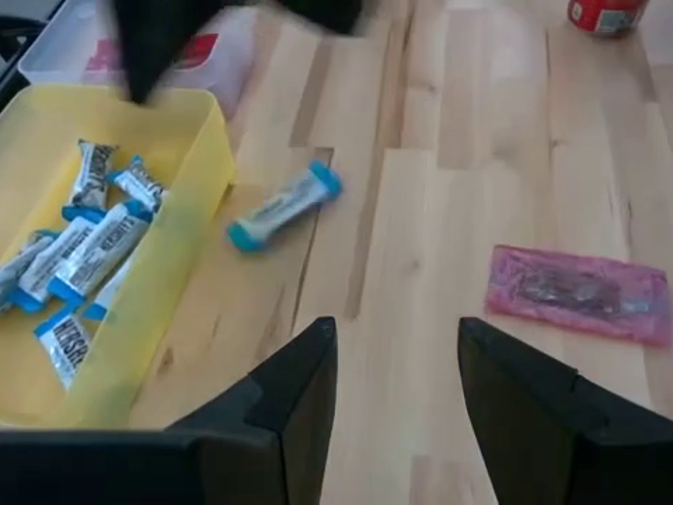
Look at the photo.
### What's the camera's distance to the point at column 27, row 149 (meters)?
Around 0.404 meters

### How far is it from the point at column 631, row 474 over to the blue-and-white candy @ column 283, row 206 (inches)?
Around 12.7 inches

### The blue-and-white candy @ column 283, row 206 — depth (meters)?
Around 0.355 meters

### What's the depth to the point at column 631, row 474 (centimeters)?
Around 4.7 centimeters

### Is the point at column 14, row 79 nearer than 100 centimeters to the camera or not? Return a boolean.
True

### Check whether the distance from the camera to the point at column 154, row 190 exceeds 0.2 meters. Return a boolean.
True

